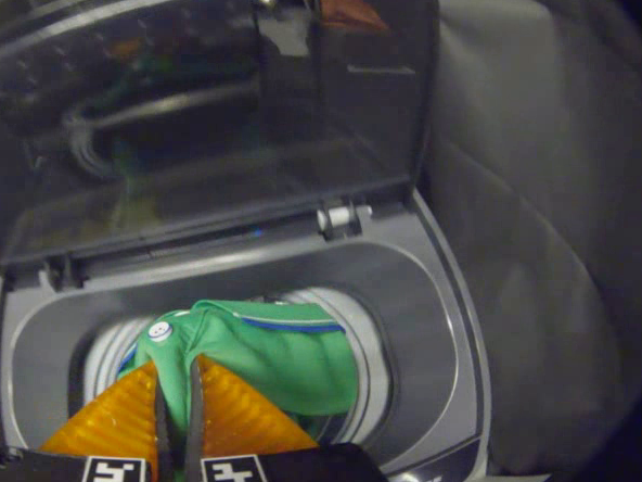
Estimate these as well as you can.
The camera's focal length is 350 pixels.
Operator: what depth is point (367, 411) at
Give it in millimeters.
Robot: 250 millimeters
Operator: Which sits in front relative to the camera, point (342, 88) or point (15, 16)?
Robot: point (15, 16)
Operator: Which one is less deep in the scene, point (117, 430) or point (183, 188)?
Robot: point (117, 430)
